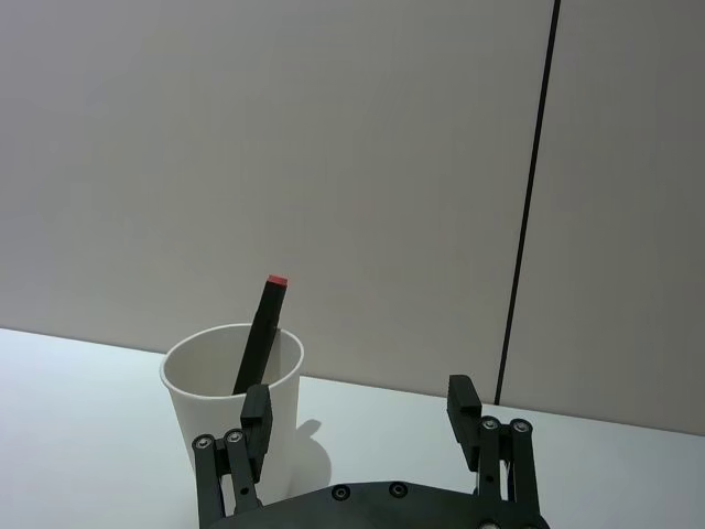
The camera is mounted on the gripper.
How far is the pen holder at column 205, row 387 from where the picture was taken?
Its depth is about 30 cm.

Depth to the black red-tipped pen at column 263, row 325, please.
It's roughly 30 cm from the lens.

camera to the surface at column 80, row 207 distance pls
About 44 cm from the camera.

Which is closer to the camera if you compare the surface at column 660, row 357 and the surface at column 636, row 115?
The surface at column 636, row 115 is closer to the camera.

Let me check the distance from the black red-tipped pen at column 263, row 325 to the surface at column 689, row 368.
It comes to 34 cm.

